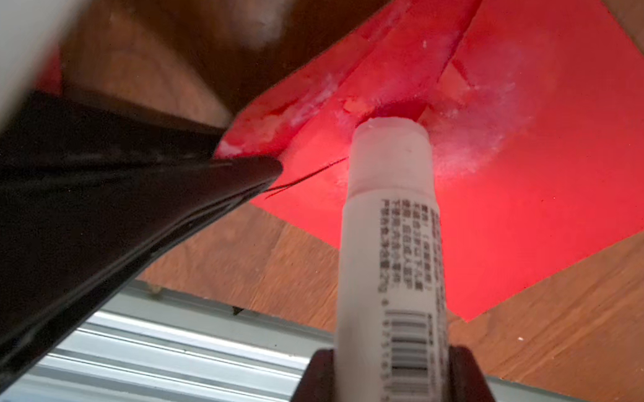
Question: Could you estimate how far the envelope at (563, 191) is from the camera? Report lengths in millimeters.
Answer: Around 123 millimeters.

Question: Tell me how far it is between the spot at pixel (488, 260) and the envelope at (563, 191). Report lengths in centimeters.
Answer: Around 3.9 centimeters.

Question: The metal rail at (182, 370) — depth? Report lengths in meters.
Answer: Around 0.234 meters.

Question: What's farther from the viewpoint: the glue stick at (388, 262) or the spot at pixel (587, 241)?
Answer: The spot at pixel (587, 241).

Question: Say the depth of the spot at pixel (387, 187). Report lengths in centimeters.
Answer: Around 9.5 centimeters.

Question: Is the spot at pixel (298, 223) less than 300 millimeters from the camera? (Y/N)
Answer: Y.

